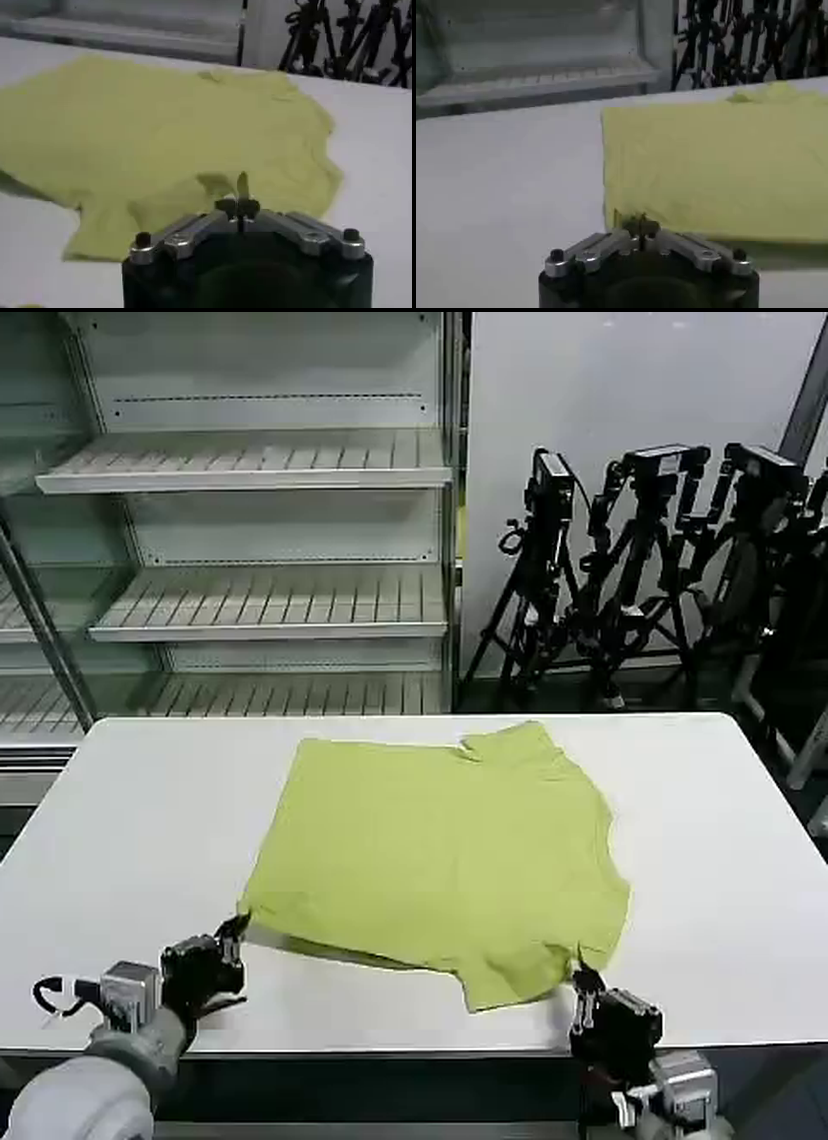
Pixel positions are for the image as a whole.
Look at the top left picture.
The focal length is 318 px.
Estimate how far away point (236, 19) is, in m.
1.445
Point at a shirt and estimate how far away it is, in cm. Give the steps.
Pixel: (149, 137)
Edges: (4, 179), (324, 108)
Size in the image = √((324 − 4)² + (179 − 108)²) = 328 px
Physical size ≈ 44.5 cm
Distance from the camera = focal length × physical size / size in the image = 318 × 44.5 / 328 = 43.1 cm
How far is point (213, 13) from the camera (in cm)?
144.9
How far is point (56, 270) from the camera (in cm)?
22.6
